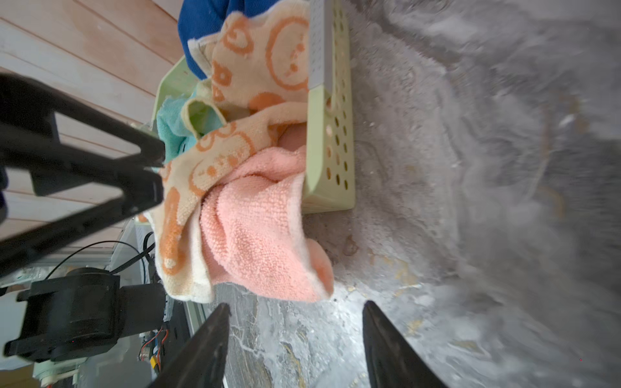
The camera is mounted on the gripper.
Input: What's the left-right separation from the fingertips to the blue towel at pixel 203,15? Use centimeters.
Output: Left by 8.9cm.
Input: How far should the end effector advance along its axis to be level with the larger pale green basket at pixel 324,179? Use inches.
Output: About 2.0in.
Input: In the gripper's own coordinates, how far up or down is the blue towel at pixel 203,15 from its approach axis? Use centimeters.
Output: Up by 13.7cm.
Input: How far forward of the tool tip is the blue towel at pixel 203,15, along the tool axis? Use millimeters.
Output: About 209mm.
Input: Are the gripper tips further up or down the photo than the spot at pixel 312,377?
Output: Up.
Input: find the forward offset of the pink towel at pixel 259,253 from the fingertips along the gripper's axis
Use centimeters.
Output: About 5.0cm.
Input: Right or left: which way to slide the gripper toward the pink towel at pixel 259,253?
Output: Left.
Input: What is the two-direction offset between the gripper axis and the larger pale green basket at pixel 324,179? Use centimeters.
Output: Right by 1.7cm and up by 3.7cm.
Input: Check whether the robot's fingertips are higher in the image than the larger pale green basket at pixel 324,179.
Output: No.
